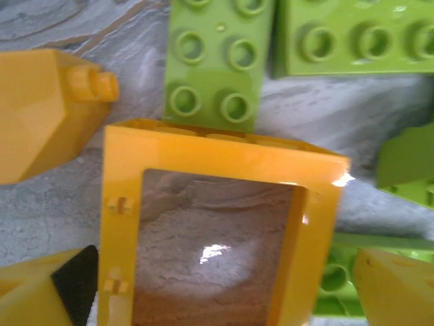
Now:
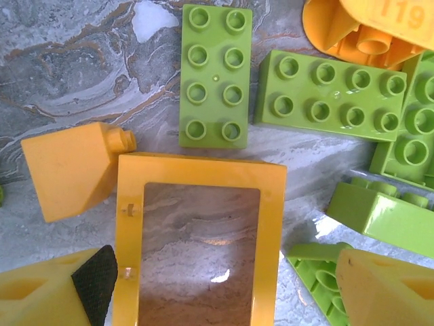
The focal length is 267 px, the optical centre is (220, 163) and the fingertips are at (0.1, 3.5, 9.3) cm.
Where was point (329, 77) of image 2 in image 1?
out of view
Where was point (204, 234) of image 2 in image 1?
[210, 199]
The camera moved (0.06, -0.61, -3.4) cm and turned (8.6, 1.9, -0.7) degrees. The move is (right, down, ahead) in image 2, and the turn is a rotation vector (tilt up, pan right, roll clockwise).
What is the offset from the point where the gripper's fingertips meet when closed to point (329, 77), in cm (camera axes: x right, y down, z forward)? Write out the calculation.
In image 1: out of view, so can't triangulate
Depth by eye ≈ 11.4 cm
Right of the camera = (x − centre x) × depth ÷ focal length = (329 − 220) × 11.4 ÷ 267 = 4.7 cm
Down from the camera = (y − centre y) × depth ÷ focal length = (77 − 163) × 11.4 ÷ 267 = -3.7 cm
From the fingertips = (right, down, depth) − fingertips = (4.7, -3.7, 11.4) − (0.1, 3.5, 9.3) = (4.6, -7.2, 2.1) cm
Is that point where the fingertips would close? no
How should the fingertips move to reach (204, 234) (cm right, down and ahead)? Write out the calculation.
In image 1: (210, 199)
Lens distortion: small
Corrected for the turn = (210, 199) rotated by (-8.6, -1.9, 0.7) degrees = (200, 241)
Parallax in y = 241 − 234 = 7 px, too small to triangulate
Depth by eye ≈ 13.5 cm
Right of the camera = (x − centre x) × depth ÷ focal length = (204 − 220) × 13.5 ÷ 267 = -0.8 cm
Down from the camera = (y − centre y) × depth ÷ focal length = (234 − 163) × 13.5 ÷ 267 = 3.6 cm
From the fingertips = (right, down, depth) − fingertips = (-0.8, 3.6, 13.5) − (0.1, 3.5, 9.3) = (-0.9, 0.1, 4.2) cm
Is that point where the fingertips would close? no
